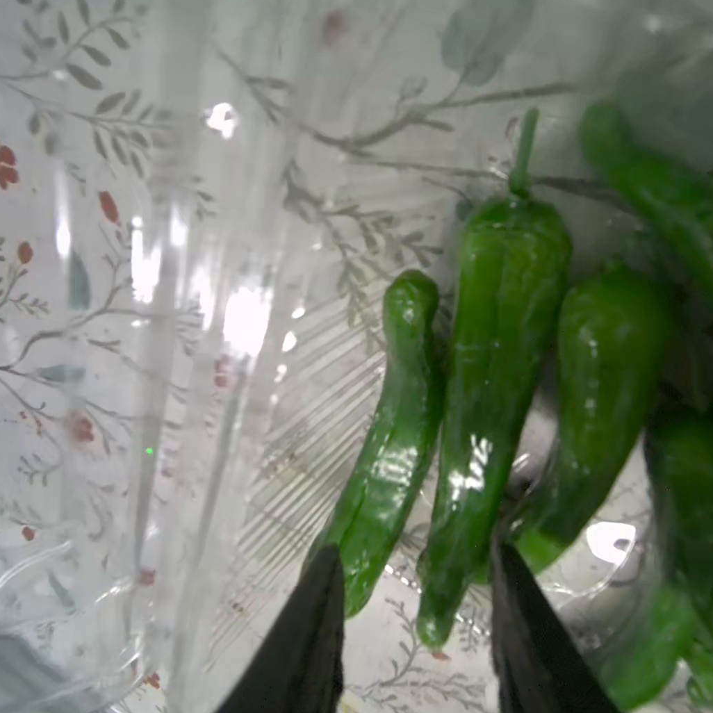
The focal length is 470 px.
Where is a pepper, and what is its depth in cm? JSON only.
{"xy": [522, 306], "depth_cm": 9.2}
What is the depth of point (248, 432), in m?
0.155
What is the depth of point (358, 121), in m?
0.111
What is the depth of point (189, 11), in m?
0.118
